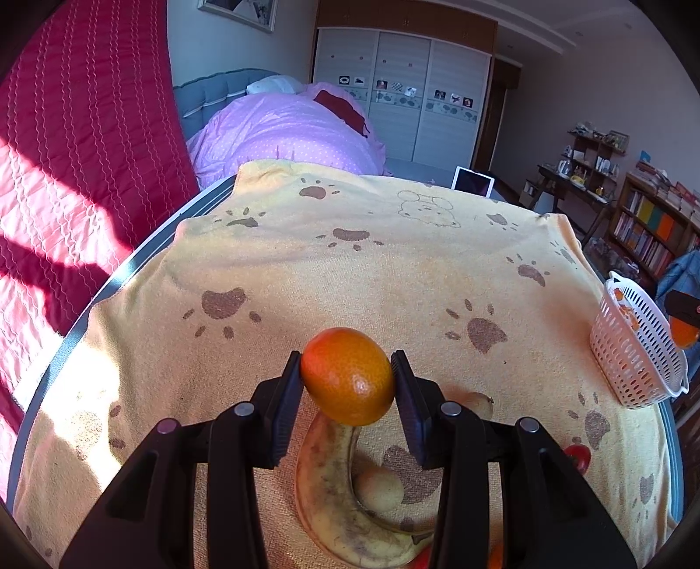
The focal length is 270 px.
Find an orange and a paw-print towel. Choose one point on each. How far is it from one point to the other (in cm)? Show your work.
Orange: pixel (346, 372), depth: about 9.7 cm
Paw-print towel: pixel (487, 291), depth: about 26.2 cm
Offset across the image: about 15.3 cm
Depth offset = 26.2 - 9.7 = 16.5 cm
Total distance = sqrt(offset across the image^2 + depth offset^2) = sqrt(15.3^2 + 16.5^2) = 22.5 cm
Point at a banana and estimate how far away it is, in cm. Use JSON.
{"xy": [334, 520], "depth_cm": 9.0}
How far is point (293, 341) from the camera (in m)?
0.197
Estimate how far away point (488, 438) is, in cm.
6.6
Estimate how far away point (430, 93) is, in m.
2.741
